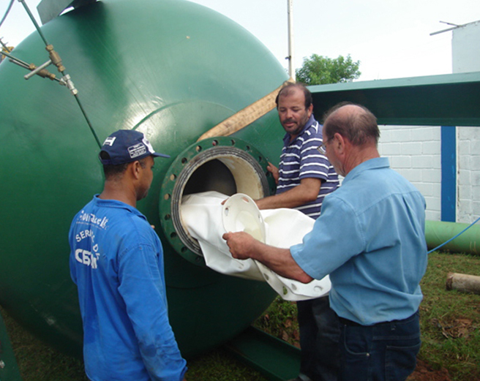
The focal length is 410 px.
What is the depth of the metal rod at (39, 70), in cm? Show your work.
Endpoints: (24, 78), (51, 61)
Actual span ~ 14.9 cm
Span in the image = sqrt((51 - 24)**2 + (78 - 61)**2) = 32 px
Distance from the camera = focal length * actual span / span in the image = 410 * 14.9 / 32 = 190.9 cm
